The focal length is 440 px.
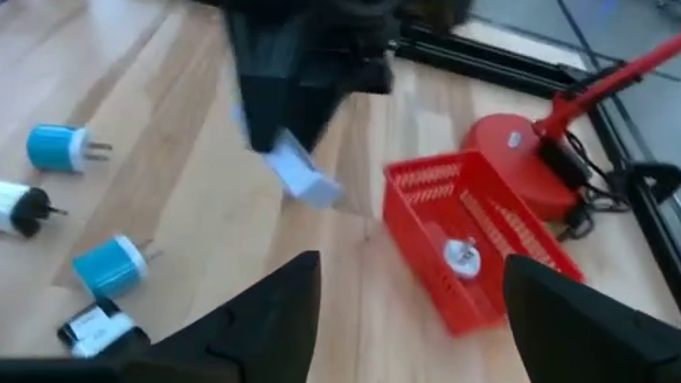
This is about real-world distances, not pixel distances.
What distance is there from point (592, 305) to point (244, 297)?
0.061 metres

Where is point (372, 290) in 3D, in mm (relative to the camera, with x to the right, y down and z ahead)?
(26, 80, 355)

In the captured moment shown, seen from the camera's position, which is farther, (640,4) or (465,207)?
(640,4)

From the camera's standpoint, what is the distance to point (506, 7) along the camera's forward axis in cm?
317.7

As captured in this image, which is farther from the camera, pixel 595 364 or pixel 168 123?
pixel 168 123

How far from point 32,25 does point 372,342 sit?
0.458 meters

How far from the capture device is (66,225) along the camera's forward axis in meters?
0.335

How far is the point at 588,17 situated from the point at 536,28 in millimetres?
782

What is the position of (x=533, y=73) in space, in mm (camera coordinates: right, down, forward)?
(293, -179, 651)

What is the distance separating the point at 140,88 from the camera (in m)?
0.447

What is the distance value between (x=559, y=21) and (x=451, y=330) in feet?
11.845

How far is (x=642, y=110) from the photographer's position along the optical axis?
2.676 m

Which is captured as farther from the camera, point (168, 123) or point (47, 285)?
point (168, 123)

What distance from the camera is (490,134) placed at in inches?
19.35

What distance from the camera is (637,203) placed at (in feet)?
1.641

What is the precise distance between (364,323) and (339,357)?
0.033m

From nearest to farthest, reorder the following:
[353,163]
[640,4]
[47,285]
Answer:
[47,285], [353,163], [640,4]

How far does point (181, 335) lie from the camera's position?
0.067 meters

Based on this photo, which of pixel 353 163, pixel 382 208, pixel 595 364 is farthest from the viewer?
pixel 353 163

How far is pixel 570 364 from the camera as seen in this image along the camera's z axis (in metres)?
0.073

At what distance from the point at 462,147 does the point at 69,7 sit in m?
0.460

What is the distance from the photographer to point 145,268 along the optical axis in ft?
1.009

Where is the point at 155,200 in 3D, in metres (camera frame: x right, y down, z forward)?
(-0.148, 0.007, 0.366)
